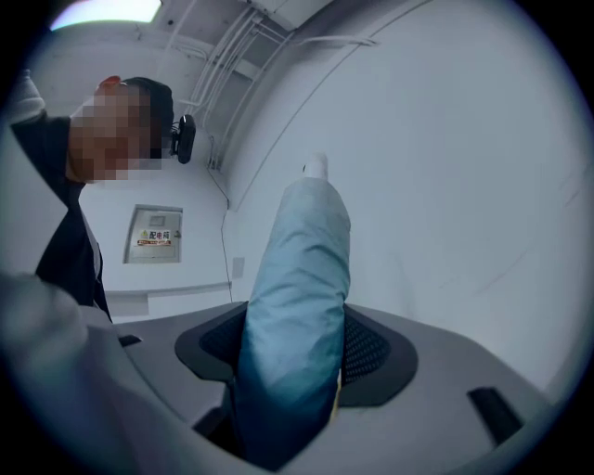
**I'd like the distance from the camera to the surface at (174,203). A rough figure will do.**
109 cm

**camera to the surface at (182,238) distance pls
A rough figure will do.**
101 cm

**quick q: the surface at (375,143) under 31 cm from the cam? Write 1 for yes and 0 for no.**
0

**Has the surface at (379,266) got more than 30 cm of space between it and the camera? Write 1 for yes and 0 for no.**
1

**what is distance of the surface at (380,188) to the camera
A rough figure will do.**
43 cm

**Give me the range from the camera to the surface at (167,251). A rough figure will do.**
89 cm

